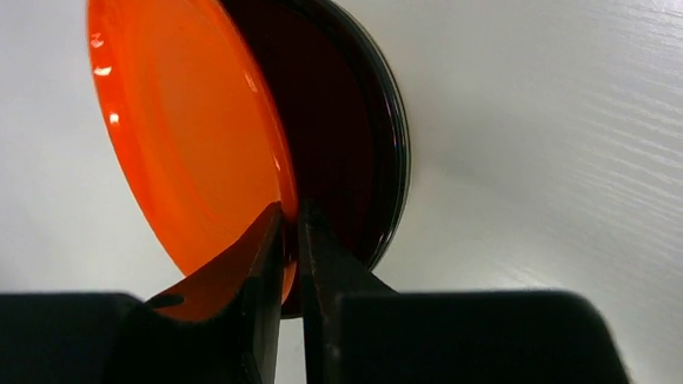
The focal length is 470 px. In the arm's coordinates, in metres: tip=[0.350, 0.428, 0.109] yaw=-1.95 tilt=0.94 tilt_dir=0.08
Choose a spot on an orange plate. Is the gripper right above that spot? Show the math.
Orange plate: at (190, 112)
Going straight down, the gripper lands at: (380, 185)
Error right in the image ≈ -0.061 m
Error up in the image ≈ 0.034 m
Image right, in the arm's axes = (cos(yaw), sin(yaw)) = (cos(-1.95), sin(-1.95)) = (-0.370, -0.929)
Image up, in the arm's axes = (-sin(yaw), cos(yaw)) = (0.929, -0.370)
Move = error right * image right + error up * image up = -0.061 * (-0.370, -0.929) + 0.034 * (0.929, -0.370) = (0.054, 0.044) m
Target = tip + move = (0.350, 0.428) + (0.054, 0.044) = (0.404, 0.472) m
Distance to move = sqrt(0.054^2 + 0.044^2) = 0.070 m
Lined up (within 0.02 m)? 0.070 >= 0.02, so no
